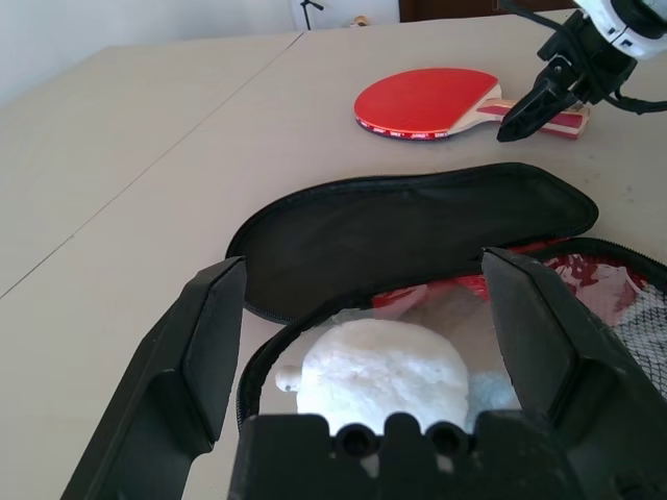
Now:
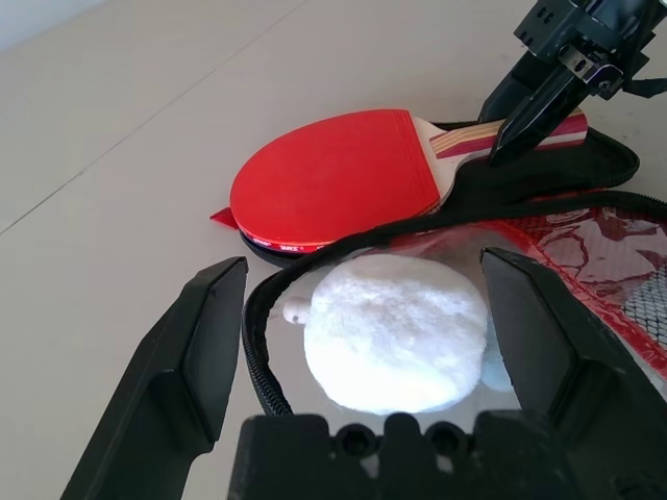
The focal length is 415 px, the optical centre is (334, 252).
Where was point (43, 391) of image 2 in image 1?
[40, 468]
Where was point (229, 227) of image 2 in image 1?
hidden
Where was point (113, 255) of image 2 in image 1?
[106, 320]
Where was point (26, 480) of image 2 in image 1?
out of view
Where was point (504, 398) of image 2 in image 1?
hidden
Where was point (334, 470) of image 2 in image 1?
on the gripper
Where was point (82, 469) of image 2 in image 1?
on the gripper
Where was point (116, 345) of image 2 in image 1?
hidden
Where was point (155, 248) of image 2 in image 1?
[148, 310]
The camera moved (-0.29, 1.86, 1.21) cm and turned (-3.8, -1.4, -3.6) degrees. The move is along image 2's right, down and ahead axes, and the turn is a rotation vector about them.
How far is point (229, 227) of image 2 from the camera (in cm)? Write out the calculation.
Match in image 1: hidden, so can't triangulate
Depth by eye: about 32.3 cm
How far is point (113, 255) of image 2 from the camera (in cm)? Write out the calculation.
Match in image 1: (106, 320)
Lens distortion: small
With the camera's turn undone = (106, 320) rotated by (3.8, 1.4, 3.6) degrees = (118, 278)
Shift in y = 278 - 255 = 23 px
Pixels from centre = 278 - 252 = 26 px
Depth = (focal length * move down - pixels from centre * move ahead) / shift = (415 * 1.86 - 26 * 1.21) / 23 = (771.9 - 31.46) / 23 = 740.44 / 23 = 32.2 cm
